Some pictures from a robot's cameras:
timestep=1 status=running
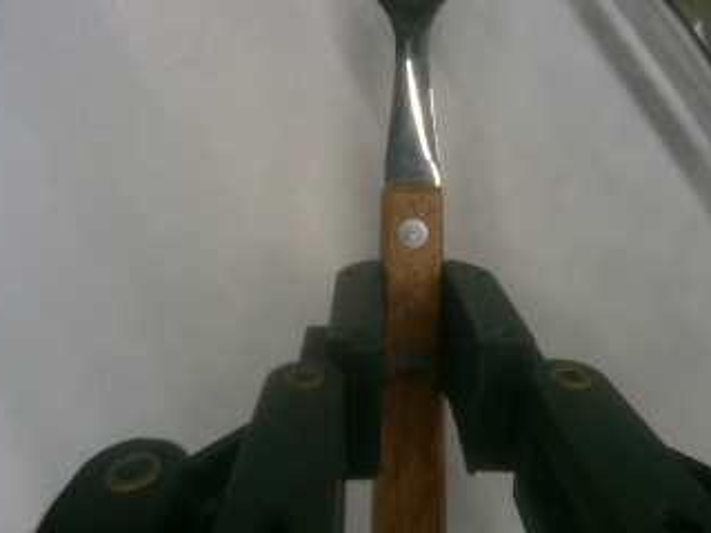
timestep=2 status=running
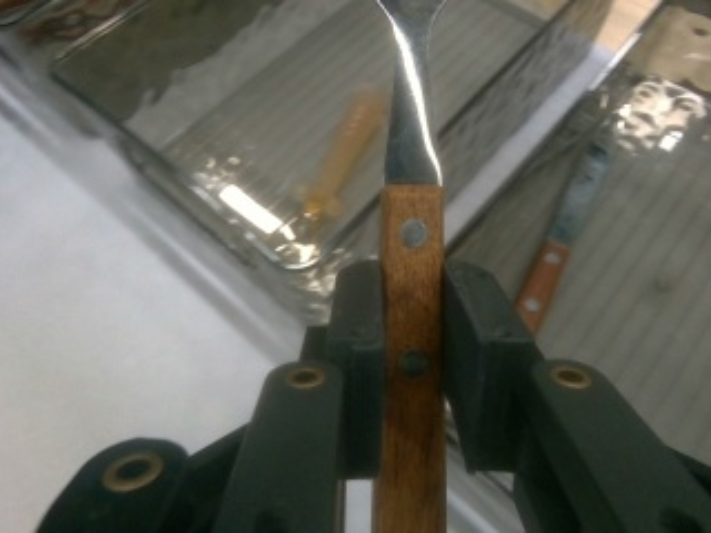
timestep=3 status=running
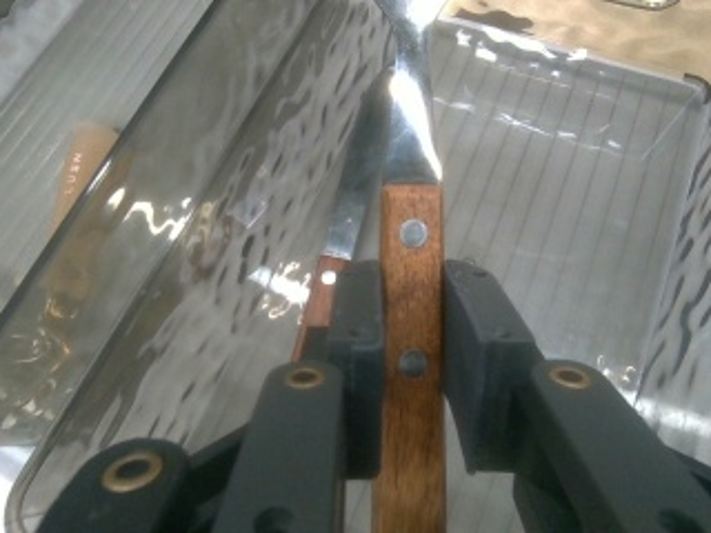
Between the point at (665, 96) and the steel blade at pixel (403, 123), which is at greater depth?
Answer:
point at (665, 96)
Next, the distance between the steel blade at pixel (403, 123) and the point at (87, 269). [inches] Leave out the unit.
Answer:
4.5
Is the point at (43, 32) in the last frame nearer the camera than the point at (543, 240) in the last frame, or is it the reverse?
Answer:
point at (543, 240) in the last frame
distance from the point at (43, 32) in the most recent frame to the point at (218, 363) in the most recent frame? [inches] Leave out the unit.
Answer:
8.6
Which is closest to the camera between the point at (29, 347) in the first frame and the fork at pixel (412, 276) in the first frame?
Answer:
fork at pixel (412, 276) in the first frame
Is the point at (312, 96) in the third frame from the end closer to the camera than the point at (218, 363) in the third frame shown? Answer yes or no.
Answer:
yes
